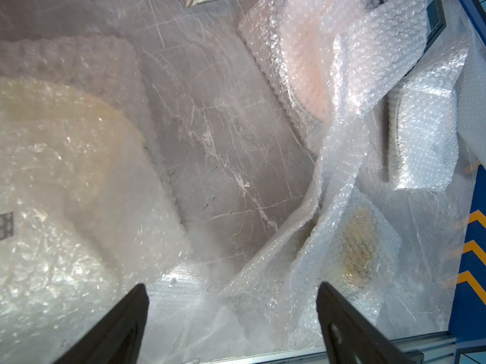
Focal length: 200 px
left/right shift for the cream plate at [52, 132] - 10.6cm left
forward distance from the fingertips along the tool axis to the cream plate at [52, 132] - 5.6cm
